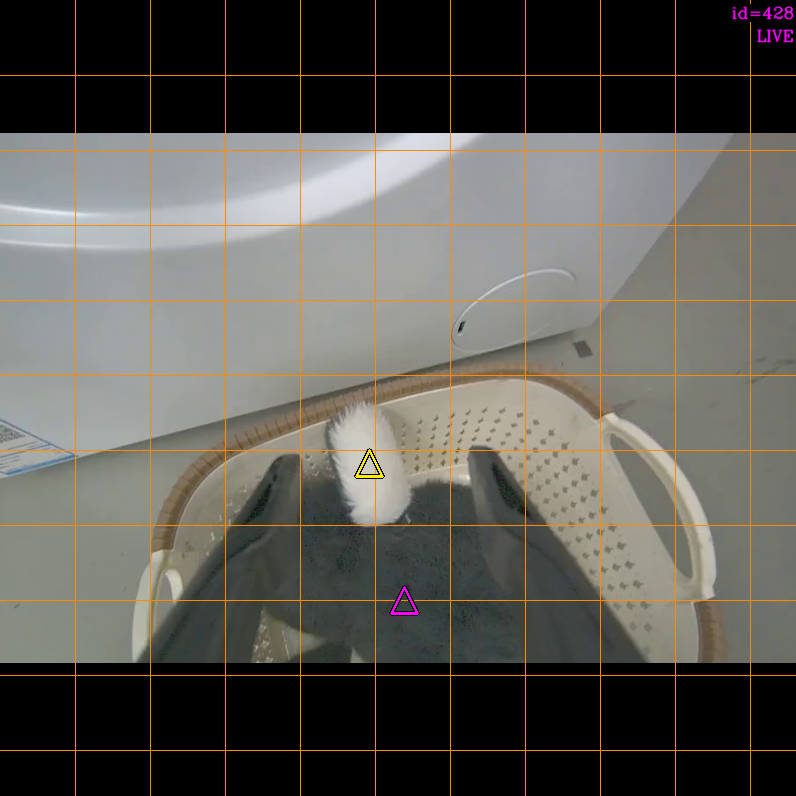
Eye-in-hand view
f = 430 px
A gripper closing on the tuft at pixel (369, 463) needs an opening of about 45 millimeters.
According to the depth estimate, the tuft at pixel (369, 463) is 277 millimeters from the camera.
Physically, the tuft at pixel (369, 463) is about 83 millimeters in length.
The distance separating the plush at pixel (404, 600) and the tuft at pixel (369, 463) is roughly 89 millimeters.
